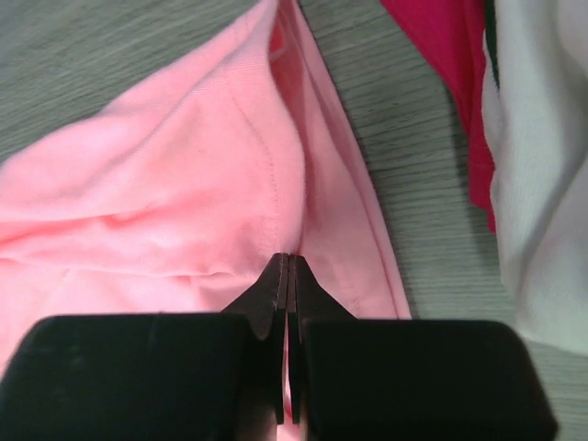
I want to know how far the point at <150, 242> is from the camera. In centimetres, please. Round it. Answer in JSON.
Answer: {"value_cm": 19}
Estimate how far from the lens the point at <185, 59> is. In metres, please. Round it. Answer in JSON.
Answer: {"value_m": 0.15}
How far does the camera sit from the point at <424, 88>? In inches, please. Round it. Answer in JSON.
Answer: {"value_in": 5}
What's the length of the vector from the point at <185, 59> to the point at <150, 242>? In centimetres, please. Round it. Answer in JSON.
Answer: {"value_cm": 9}
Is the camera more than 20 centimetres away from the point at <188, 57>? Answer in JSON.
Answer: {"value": false}
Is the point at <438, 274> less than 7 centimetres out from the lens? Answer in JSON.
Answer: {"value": false}
